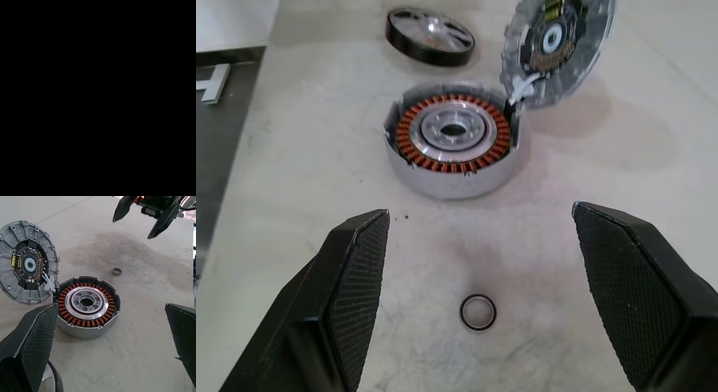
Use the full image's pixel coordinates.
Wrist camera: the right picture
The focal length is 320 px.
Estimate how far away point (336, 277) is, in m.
0.065
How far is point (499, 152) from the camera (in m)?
0.201
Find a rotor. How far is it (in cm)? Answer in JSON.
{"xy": [429, 35], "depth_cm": 28.7}
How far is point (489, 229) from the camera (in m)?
0.191
